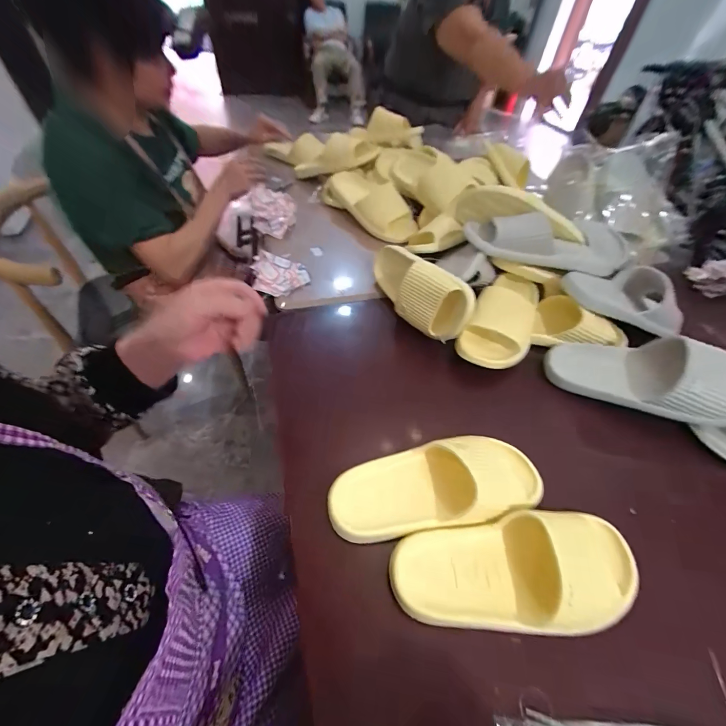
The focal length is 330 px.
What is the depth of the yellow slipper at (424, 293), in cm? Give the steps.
Edges: (374, 258), (469, 321)
True size parallel to the image plane ≈ 20.0 cm
Size in the image = √((469 − 374)² + (321 − 258)²) = 114 px
Distance = focal length × true size / size in the image = 330 × 20.0 / 114 = 57.9 cm
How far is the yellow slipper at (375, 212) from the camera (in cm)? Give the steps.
Edges: (332, 175), (415, 233)
True size parallel to the image plane ≈ 24.7 cm
Size in the image = √((415 − 332)² + (233 − 175)²) = 101 px
Distance = focal length × true size / size in the image = 330 × 24.7 / 101 = 80.7 cm
